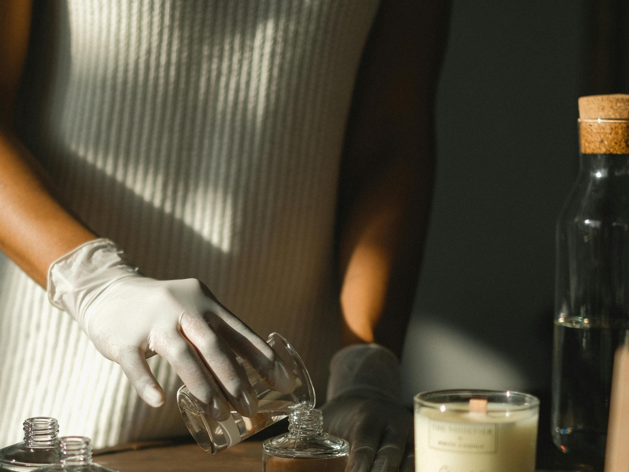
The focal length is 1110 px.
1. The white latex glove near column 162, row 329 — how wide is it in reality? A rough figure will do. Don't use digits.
Eight centimetres.
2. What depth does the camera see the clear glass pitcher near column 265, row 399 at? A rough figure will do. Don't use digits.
Seventy-five centimetres.
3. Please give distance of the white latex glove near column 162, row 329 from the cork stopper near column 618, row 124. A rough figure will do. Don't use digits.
Thirty-six centimetres.
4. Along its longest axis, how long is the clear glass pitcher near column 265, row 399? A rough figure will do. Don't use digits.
Nine centimetres.
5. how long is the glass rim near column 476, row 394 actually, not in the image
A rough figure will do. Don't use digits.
Eight centimetres.
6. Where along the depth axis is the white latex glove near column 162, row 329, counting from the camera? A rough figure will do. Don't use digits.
Seventy-seven centimetres.
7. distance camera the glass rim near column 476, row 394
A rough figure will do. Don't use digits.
Seventy-one centimetres.
